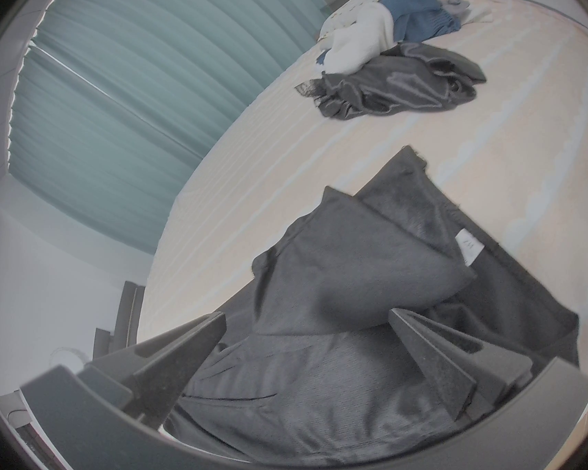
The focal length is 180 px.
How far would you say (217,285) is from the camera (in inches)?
11.25

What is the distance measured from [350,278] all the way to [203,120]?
1.608 m

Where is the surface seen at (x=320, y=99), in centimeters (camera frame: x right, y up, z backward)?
(4.3, 22.6, -25.0)

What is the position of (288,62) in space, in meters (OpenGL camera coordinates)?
(-0.058, 1.290, -0.991)

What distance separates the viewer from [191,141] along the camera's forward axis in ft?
4.178

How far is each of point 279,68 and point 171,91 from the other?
834 millimetres

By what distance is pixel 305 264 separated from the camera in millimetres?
166

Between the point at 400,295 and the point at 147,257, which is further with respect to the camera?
the point at 147,257

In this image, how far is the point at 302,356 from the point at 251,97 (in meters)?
1.580

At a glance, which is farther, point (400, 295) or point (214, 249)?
point (214, 249)

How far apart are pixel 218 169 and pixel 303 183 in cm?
52.7

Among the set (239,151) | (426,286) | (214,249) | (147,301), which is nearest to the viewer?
(426,286)

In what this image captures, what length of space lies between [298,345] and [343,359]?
4.1cm

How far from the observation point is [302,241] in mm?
183

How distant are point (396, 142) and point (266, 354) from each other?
0.253m

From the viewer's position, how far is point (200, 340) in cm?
6.8

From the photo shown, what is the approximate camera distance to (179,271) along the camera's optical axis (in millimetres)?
465

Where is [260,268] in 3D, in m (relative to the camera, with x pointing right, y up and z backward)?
(-0.038, -0.038, -0.196)

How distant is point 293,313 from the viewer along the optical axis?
0.148 m

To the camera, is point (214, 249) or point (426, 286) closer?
point (426, 286)

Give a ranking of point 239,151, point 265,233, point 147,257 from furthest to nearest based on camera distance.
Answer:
point 147,257
point 239,151
point 265,233

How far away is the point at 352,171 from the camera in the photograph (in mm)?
188

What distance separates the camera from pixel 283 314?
15.5 centimetres
